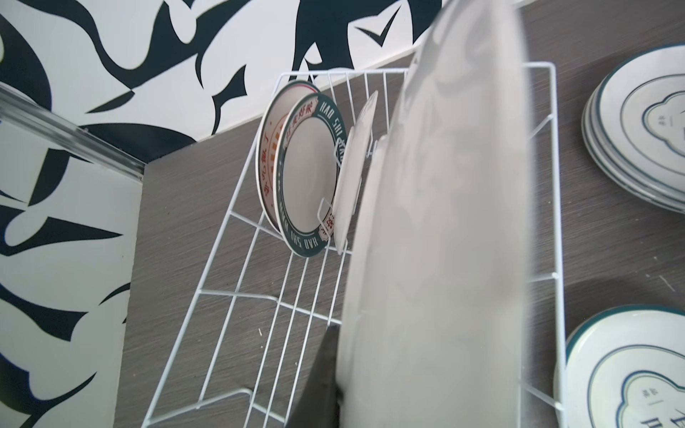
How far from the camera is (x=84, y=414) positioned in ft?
1.244

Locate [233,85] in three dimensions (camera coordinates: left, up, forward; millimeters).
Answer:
(227, 223, 469)

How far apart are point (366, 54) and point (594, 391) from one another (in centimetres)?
55.3

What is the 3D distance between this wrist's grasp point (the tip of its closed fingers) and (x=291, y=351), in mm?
270

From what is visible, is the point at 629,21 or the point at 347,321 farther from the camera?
the point at 629,21

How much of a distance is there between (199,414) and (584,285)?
504 mm

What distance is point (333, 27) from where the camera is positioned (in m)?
0.429

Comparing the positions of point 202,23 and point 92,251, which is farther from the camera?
point 92,251

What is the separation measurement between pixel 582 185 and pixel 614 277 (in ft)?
0.349

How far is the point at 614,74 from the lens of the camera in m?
0.302

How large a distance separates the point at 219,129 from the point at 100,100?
0.191 m

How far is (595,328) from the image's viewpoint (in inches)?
8.83

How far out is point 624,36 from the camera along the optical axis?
36.2cm

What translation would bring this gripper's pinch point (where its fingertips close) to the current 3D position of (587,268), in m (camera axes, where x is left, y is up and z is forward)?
(-0.273, -0.017, 0.179)

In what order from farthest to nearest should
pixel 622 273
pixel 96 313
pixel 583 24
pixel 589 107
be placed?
pixel 96 313, pixel 583 24, pixel 589 107, pixel 622 273

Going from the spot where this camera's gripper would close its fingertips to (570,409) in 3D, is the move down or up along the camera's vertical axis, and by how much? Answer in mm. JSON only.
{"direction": "down", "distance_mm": 116}

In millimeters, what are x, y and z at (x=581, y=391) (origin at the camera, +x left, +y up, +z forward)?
(-210, -158, 216)

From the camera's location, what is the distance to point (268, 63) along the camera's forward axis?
1.484ft

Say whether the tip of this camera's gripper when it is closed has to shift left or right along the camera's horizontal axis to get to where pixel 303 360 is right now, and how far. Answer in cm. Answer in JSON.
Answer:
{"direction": "left", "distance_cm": 6.0}

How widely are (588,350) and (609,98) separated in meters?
0.283

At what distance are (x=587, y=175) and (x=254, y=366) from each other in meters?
0.498

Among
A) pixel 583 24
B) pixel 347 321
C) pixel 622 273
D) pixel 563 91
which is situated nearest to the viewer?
pixel 347 321

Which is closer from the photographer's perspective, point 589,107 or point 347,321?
point 347,321

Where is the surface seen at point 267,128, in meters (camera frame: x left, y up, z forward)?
(0.072, 0.064, 0.210)

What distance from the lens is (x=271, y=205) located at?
0.754 ft

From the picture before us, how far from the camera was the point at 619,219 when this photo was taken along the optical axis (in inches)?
11.14

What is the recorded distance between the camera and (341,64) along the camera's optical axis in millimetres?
489
